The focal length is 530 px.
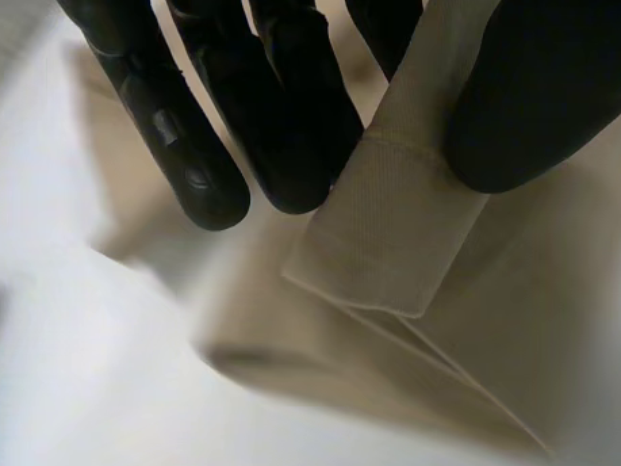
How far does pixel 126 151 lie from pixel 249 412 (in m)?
0.237

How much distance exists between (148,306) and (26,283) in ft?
0.464

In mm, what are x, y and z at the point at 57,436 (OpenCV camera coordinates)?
(-134, 108, 295)

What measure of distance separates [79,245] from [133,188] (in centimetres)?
5.5

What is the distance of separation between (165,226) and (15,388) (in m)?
0.134

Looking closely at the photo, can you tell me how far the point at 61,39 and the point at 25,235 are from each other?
0.303 m

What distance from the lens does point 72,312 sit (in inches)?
13.44

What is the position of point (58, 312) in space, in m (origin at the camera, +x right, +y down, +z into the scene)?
(-0.159, 0.050, 0.350)

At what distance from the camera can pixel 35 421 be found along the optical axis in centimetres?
31.1

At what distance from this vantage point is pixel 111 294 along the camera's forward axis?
1.076ft

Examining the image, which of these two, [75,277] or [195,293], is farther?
[75,277]

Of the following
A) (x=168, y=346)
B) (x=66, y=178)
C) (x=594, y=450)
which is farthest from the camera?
(x=66, y=178)

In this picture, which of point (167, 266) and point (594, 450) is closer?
point (594, 450)

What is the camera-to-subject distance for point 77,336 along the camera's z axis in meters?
0.327

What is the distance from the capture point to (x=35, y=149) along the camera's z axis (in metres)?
0.503

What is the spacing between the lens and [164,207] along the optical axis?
338mm

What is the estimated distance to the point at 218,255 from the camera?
0.967ft

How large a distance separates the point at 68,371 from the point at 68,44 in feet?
1.379

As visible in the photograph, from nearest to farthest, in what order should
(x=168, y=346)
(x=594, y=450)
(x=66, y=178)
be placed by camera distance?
(x=594, y=450)
(x=168, y=346)
(x=66, y=178)

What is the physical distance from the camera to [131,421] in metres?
0.270

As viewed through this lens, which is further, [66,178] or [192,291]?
[66,178]

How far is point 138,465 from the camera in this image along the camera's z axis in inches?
10.05

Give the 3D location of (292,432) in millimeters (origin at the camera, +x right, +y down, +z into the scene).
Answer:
(-7, 83, 224)
